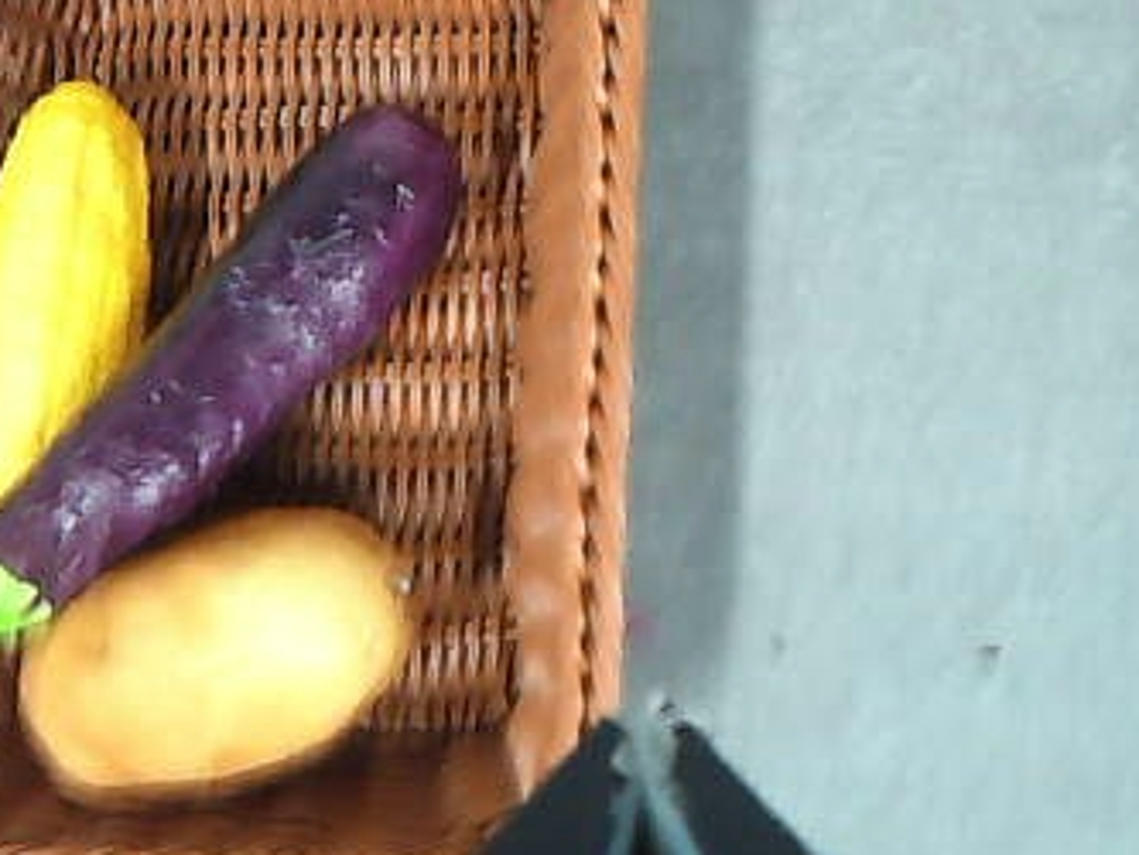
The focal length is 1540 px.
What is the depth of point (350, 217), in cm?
35.1
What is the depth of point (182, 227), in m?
0.403
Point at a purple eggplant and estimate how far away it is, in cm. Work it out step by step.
Location: (227, 364)
Edges: (130, 371), (234, 465)
Span in pixels = √((234 - 130)² + (465 - 371)²) = 140 px
Real span ≈ 3.1 cm
Distance = focal length · real span / span in pixels = 1540 · 3.1 / 140 = 34.1 cm
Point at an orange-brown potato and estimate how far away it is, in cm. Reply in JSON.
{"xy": [213, 651], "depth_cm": 32.8}
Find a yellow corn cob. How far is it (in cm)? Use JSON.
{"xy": [39, 309], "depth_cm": 35.8}
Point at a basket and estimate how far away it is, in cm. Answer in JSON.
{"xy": [569, 323], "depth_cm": 34.2}
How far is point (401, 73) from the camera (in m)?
0.402
